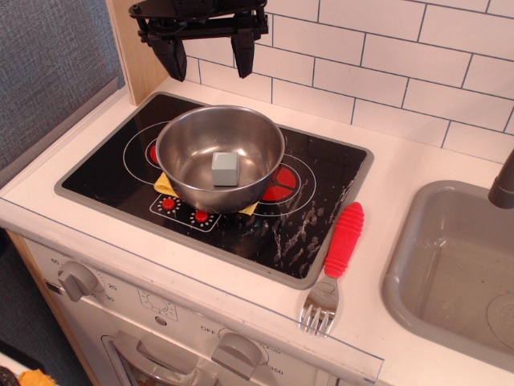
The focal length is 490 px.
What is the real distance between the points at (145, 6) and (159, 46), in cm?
2.9
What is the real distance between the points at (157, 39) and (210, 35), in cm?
4.1
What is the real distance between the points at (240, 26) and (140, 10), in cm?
7.5
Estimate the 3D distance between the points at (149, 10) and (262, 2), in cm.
8.4
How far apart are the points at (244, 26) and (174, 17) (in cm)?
5.1
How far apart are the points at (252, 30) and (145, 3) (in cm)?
8.2
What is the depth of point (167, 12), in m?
0.359
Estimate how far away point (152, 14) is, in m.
0.360
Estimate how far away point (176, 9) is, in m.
0.348
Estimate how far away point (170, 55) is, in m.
0.384
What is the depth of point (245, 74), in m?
0.402
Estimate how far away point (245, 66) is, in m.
0.393
